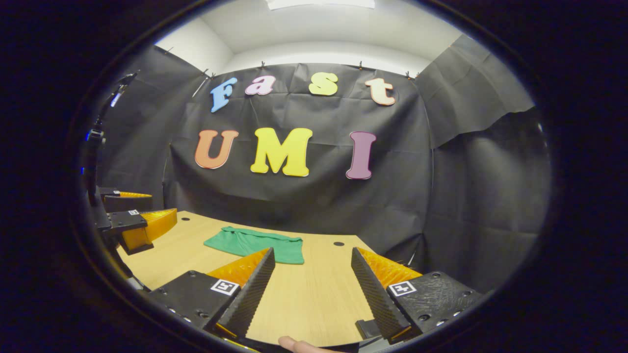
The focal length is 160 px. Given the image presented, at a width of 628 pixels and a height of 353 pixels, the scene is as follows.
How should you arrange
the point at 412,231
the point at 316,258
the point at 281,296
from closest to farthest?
the point at 281,296
the point at 316,258
the point at 412,231

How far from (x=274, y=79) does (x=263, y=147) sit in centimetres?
64.1

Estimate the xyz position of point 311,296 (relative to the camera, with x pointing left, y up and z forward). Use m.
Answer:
(0.009, -0.363, 0.320)

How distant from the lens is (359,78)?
2.935ft

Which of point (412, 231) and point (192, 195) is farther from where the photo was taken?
point (192, 195)

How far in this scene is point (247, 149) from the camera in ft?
2.923

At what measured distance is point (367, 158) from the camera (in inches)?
33.52

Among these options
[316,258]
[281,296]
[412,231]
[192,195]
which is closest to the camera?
[281,296]

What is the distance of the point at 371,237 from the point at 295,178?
60.5 centimetres

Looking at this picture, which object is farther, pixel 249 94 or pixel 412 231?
pixel 249 94

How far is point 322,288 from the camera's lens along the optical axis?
363 mm

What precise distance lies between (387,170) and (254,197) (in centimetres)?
79.3

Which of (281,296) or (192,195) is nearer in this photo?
(281,296)

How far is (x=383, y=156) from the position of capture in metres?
0.844

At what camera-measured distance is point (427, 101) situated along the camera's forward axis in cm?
73.8

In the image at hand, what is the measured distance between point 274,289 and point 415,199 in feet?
2.822

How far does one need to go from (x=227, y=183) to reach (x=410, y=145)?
1.157m

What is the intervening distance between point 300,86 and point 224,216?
3.678 feet

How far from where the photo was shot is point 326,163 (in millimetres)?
872

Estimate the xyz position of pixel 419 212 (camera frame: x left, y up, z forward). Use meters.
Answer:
(-0.608, -0.206, 0.752)

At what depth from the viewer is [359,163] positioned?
0.856m

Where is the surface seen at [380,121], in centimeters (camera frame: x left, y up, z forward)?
(-40.1, 41.6, 83.8)

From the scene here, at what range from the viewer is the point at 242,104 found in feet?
2.999
